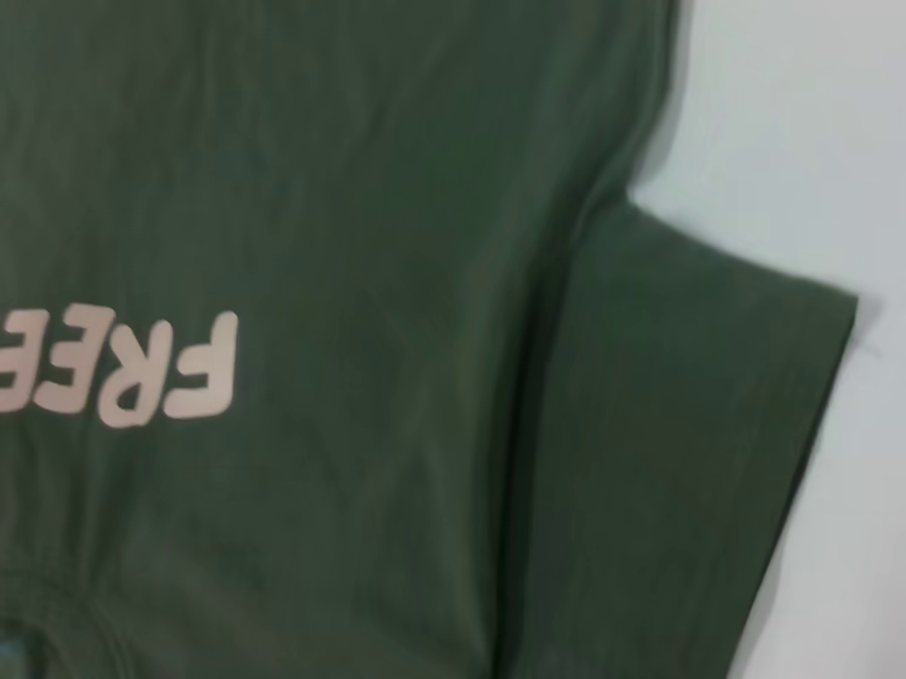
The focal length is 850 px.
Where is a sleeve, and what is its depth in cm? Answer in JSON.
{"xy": [692, 423], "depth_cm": 29.1}
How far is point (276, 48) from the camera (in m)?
0.444
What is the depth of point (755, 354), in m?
0.291
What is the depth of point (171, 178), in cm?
43.5
